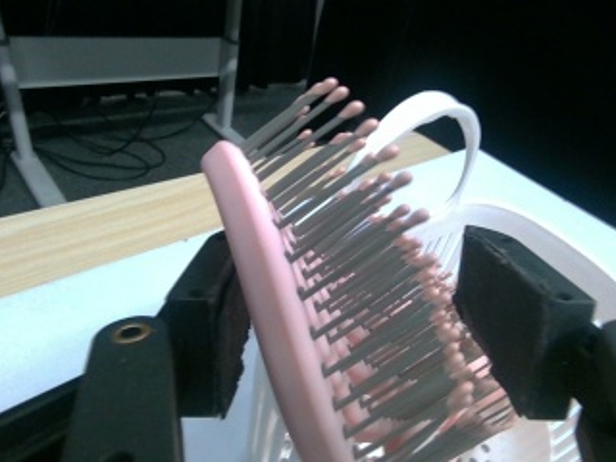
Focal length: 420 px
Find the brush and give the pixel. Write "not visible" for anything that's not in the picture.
column 270, row 268
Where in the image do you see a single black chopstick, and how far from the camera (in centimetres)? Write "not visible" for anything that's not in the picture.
not visible
